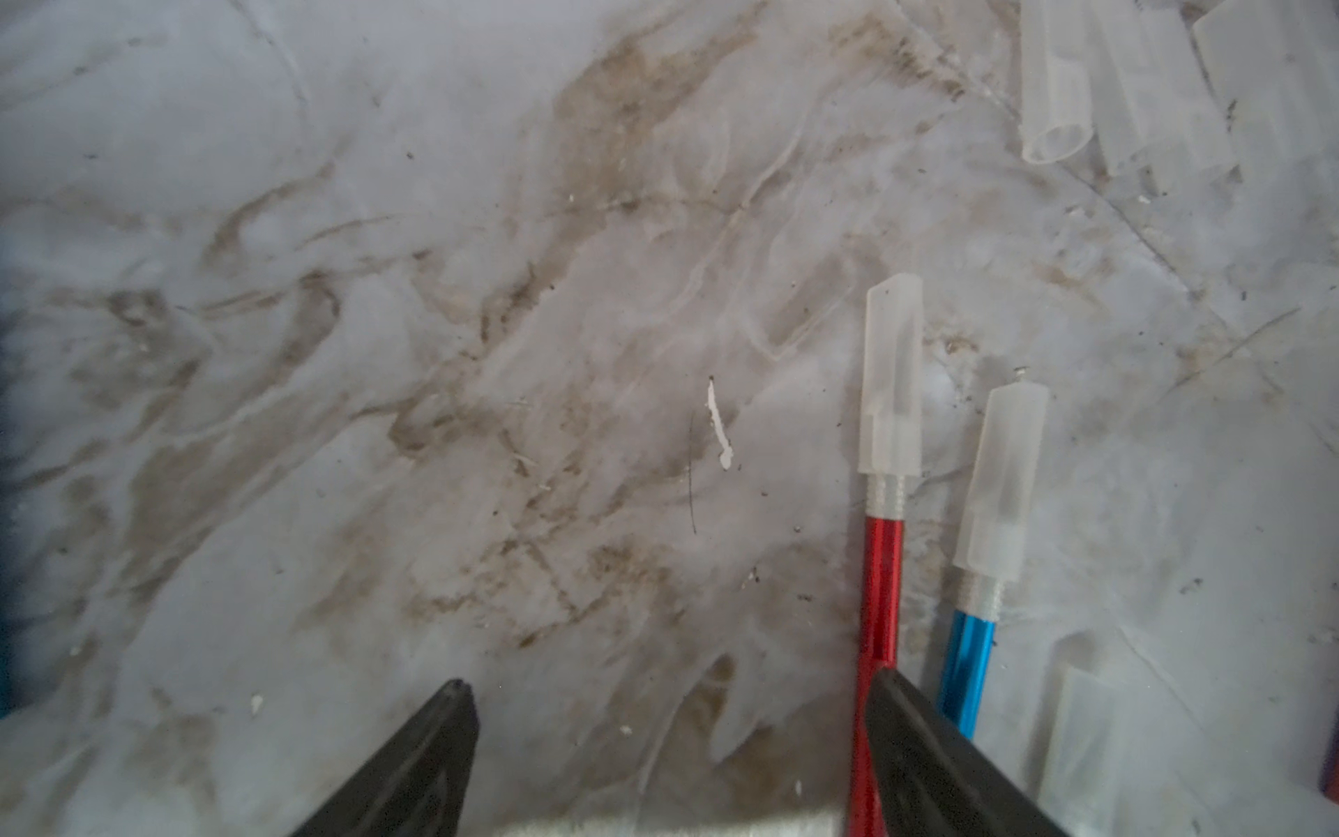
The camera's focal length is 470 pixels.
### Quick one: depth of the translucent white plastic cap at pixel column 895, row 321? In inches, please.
4.3 inches

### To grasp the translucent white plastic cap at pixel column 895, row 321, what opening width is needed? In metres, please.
0.014 metres

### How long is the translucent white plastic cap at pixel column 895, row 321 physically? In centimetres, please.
4.3 centimetres

